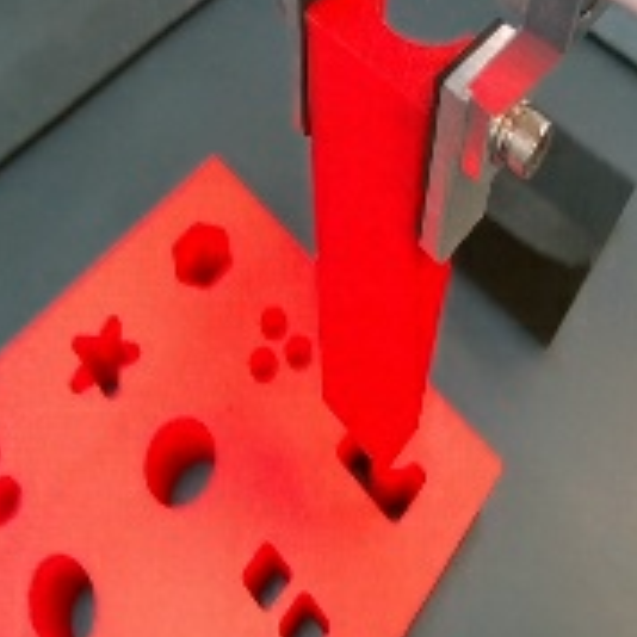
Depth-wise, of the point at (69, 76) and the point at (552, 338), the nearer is the point at (552, 338).
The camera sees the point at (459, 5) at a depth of 49 centimeters.
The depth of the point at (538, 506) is 33 centimeters.
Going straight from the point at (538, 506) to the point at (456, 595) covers 6 centimeters.
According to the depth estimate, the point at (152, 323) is 32 centimeters from the camera.
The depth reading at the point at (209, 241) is 36 centimeters.
